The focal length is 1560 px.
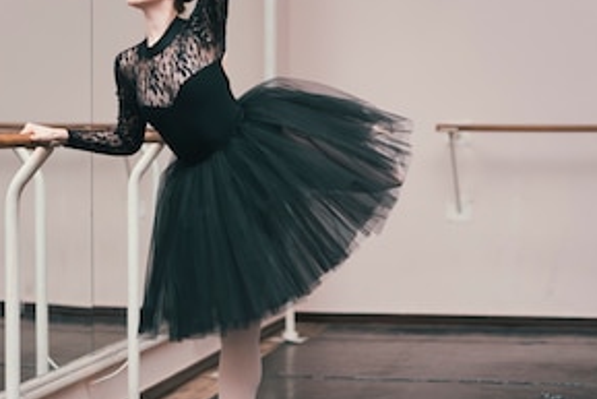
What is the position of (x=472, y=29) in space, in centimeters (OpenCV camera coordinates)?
(79, -77, 714)

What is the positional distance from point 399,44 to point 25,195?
3.23 meters

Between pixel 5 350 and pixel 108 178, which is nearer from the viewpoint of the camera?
pixel 5 350

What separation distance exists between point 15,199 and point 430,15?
155 inches

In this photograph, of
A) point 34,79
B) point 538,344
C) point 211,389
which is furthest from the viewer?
point 538,344

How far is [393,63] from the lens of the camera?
7.21 metres

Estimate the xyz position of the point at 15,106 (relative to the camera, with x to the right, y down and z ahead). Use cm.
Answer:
(-74, -24, 404)

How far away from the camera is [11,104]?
13.1 ft

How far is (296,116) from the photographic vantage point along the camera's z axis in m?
3.51

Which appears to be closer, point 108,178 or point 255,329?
point 255,329

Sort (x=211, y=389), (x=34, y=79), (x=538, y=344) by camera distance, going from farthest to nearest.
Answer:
(x=538, y=344)
(x=211, y=389)
(x=34, y=79)

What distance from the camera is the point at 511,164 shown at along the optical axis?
711 cm

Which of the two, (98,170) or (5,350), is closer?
(5,350)

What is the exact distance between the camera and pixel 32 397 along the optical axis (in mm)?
4085

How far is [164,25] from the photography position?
3.36 meters

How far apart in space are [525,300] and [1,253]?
375cm

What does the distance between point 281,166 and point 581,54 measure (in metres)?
3.95

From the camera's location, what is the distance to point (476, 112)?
7.14 meters

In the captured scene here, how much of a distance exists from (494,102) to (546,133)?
0.89ft

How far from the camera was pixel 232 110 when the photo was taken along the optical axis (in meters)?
3.43

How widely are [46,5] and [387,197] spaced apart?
4.15 feet

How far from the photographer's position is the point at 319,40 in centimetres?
726

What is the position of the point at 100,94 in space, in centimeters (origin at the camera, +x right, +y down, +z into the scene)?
(-60, -32, 466)
